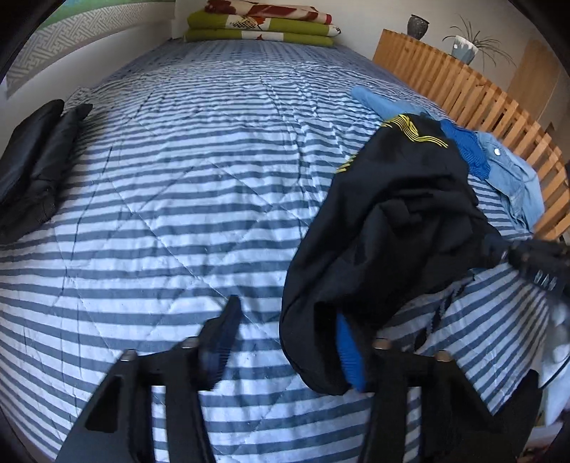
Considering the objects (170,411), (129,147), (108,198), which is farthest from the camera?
(129,147)

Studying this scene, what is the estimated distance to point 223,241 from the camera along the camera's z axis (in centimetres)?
18.7

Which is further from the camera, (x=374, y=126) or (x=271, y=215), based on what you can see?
(x=374, y=126)

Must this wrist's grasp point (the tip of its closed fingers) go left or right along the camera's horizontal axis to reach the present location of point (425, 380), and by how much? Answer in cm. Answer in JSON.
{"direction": "right", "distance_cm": 5.2}

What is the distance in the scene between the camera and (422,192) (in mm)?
121

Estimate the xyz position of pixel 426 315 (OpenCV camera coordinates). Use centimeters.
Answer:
(13.8, 7.1, 17.5)

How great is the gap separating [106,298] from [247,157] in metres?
0.215

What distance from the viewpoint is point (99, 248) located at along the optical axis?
6.35 inches

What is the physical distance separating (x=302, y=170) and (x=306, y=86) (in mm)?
304

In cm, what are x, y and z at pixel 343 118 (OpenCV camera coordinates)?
(10.2, -21.9, 33.4)

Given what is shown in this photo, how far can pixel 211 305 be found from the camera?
0.158 meters

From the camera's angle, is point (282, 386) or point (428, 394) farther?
point (282, 386)

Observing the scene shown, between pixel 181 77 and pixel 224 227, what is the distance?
497 millimetres

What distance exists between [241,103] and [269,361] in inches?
14.96

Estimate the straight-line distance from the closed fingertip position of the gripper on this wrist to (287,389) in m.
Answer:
0.073

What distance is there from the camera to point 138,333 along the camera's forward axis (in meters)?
0.135

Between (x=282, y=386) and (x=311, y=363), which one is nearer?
(x=311, y=363)

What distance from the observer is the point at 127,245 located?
16.9 cm

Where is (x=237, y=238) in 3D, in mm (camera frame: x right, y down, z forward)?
(-43, -4, 190)

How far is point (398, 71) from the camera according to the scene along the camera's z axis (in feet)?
2.660

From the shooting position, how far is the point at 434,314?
177 millimetres

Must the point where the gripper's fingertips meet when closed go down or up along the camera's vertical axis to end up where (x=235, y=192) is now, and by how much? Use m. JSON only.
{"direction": "up", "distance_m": 0.086}

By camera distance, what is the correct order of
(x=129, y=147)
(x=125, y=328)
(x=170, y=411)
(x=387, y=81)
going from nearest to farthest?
(x=170, y=411) < (x=125, y=328) < (x=129, y=147) < (x=387, y=81)

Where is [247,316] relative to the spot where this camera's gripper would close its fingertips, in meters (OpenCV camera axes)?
(-0.029, 0.021, 0.028)

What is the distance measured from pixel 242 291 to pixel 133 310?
0.097 m

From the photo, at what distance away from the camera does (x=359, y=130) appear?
0.320 metres

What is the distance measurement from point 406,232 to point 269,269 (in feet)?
0.360
